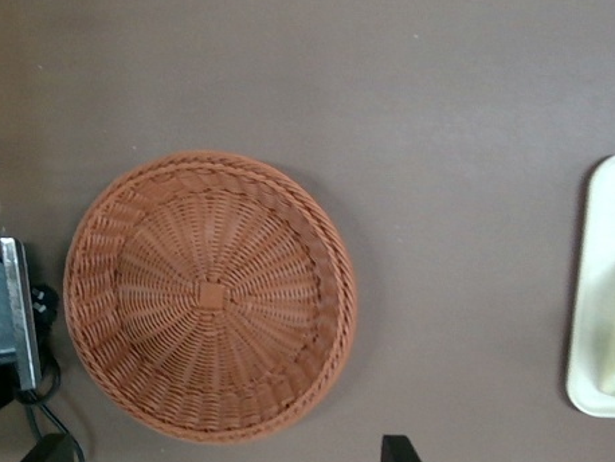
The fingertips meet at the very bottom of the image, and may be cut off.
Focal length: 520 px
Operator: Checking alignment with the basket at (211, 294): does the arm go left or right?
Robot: left
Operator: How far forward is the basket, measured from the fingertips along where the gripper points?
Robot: approximately 383 millimetres
